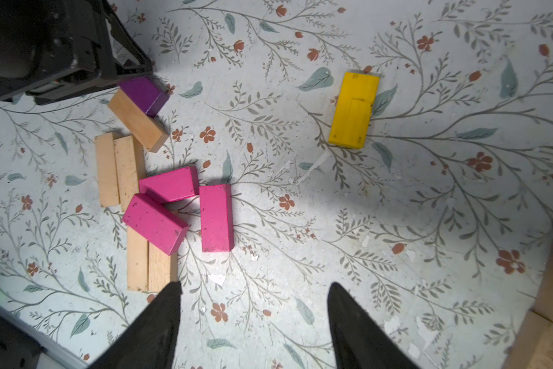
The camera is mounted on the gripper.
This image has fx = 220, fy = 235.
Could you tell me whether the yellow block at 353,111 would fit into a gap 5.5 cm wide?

Yes.

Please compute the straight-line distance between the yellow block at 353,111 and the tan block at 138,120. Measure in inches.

~8.5 in.

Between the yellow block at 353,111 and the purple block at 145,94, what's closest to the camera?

The yellow block.

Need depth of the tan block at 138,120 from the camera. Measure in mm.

~235 mm.

